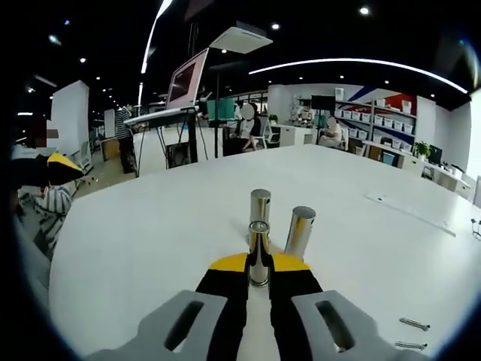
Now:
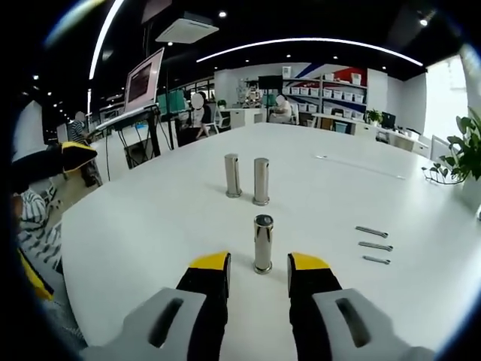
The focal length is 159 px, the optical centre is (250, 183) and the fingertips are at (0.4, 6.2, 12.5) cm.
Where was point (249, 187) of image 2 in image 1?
[281, 234]
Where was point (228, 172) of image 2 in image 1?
[255, 210]
